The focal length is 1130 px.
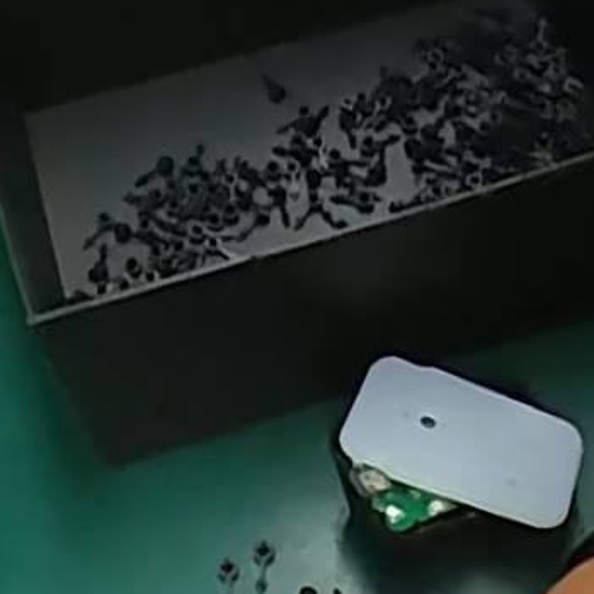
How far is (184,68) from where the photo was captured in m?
0.49

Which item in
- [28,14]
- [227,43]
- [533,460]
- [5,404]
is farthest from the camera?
[227,43]

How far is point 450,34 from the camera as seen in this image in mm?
491

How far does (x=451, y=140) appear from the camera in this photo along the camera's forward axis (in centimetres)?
45.7

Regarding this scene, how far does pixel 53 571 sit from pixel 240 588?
60 mm

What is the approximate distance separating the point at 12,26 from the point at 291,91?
0.12 meters

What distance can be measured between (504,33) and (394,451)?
9.22 inches

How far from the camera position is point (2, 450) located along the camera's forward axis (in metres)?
0.39

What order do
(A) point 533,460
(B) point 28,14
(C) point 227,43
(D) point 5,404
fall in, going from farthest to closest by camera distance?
(C) point 227,43, (B) point 28,14, (D) point 5,404, (A) point 533,460

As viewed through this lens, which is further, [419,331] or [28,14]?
[28,14]

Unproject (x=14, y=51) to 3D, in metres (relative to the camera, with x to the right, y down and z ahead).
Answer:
(-0.112, -0.097, 0.452)

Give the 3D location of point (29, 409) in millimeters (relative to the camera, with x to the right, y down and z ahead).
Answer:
(-91, 38, 390)

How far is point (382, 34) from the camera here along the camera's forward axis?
0.50 metres

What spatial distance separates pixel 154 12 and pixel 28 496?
206mm

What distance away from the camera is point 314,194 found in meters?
0.44

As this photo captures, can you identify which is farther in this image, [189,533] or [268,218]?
[268,218]

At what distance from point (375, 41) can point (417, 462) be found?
9.05 inches

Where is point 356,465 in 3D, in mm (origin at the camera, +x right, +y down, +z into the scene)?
(17, 49, 331)

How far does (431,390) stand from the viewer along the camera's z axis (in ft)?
1.15

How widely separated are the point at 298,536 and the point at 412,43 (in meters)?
0.23

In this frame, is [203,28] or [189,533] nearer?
[189,533]

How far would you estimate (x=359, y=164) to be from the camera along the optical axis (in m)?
0.45

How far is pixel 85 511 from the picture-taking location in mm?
371
